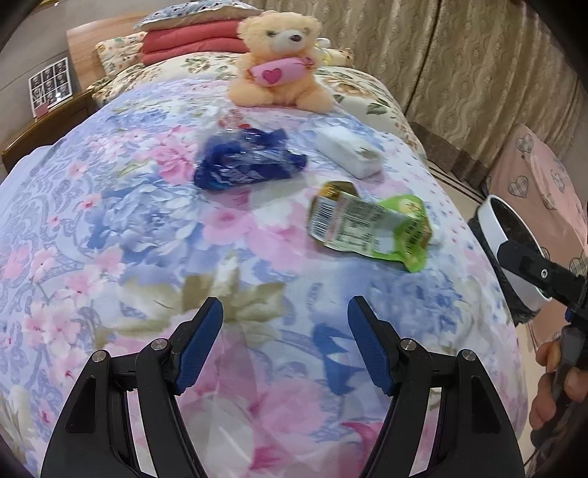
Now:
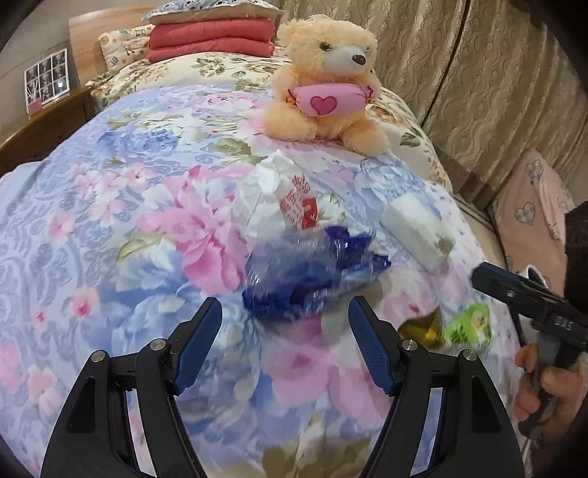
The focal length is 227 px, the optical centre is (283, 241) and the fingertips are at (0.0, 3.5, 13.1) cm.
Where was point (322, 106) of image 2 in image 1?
[271, 76]
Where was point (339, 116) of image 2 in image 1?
[288, 84]
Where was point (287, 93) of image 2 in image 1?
[246, 72]
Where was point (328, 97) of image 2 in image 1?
[275, 69]
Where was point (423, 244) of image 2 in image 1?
[346, 153]
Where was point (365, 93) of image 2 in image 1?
[304, 62]
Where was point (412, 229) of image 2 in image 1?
[335, 144]
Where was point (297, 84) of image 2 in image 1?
[254, 65]
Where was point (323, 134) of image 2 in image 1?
[280, 101]
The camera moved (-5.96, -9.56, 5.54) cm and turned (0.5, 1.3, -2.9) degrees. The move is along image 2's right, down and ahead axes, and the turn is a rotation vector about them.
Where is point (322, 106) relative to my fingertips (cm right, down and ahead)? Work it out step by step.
Match in image 1: (271, 76)
Lens distortion: too large to triangulate
Estimated depth ≈ 23.9 cm
Right of the camera ≈ 4.9 cm
Down from the camera ≈ -16.6 cm
From the fingertips = (right, down, depth) - fingertips = (4.9, -16.6, 23.9) - (0.0, 3.5, 13.1) = (4.9, -20.1, 10.8) cm
Is that point where the fingertips would close? no
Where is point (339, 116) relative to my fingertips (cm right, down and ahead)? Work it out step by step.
Match in image 1: (288, 84)
Lens distortion: too large to triangulate
Estimated depth ≈ 26.4 cm
Right of the camera ≈ 7.5 cm
Down from the camera ≈ -16.7 cm
From the fingertips = (right, down, depth) - fingertips = (7.5, -16.7, 26.4) - (0.0, 3.5, 13.1) = (7.5, -20.2, 13.3) cm
Is that point where the fingertips would close? no
